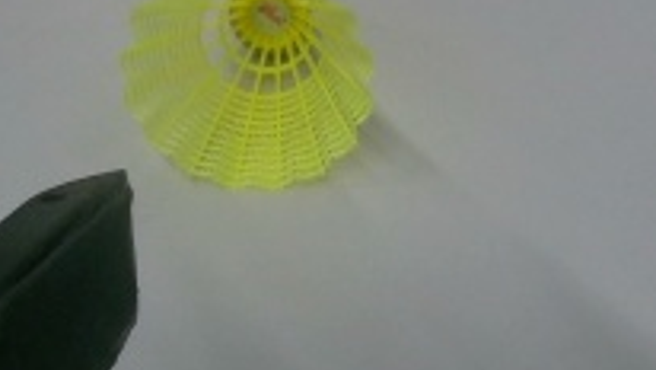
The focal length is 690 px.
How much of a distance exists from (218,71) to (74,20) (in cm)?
7.9

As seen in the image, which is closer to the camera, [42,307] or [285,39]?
[42,307]

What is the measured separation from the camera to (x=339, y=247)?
0.610ft

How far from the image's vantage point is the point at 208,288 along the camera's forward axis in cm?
17.8

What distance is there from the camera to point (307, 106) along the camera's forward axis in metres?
0.21

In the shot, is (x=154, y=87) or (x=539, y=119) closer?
(x=154, y=87)

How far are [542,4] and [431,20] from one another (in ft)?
0.15

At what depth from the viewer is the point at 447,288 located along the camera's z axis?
17.7 cm

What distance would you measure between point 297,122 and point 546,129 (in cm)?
7.8

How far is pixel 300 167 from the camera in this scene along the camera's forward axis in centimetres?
19.8

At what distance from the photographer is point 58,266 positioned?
0.07 meters

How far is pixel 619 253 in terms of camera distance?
0.18 m

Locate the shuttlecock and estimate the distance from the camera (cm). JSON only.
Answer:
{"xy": [253, 74], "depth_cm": 21.2}

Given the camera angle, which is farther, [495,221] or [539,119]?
[539,119]

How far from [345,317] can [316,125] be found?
59mm

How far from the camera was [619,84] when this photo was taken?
0.23m

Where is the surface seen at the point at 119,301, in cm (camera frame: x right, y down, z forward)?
(-2.5, 1.4, 8.6)

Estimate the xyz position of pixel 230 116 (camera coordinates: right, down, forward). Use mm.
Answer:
(-28, -20, 206)
